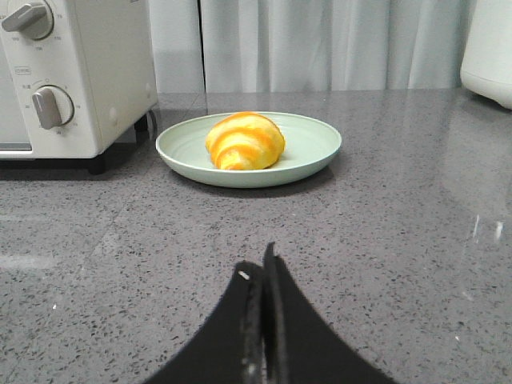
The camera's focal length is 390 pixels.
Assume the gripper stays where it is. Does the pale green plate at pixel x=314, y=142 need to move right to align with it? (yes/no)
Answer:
no
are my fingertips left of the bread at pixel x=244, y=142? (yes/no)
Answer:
no
